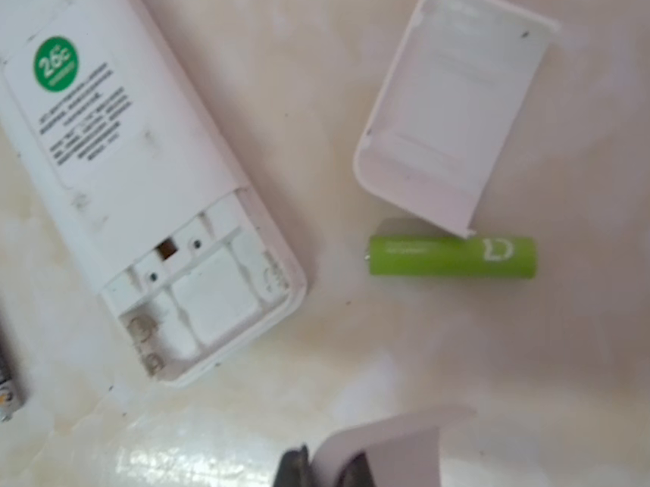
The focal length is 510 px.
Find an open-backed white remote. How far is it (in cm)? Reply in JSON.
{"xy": [114, 144], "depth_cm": 14.2}
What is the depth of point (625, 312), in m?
0.133
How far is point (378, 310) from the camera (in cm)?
14.5
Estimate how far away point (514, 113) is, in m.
0.136
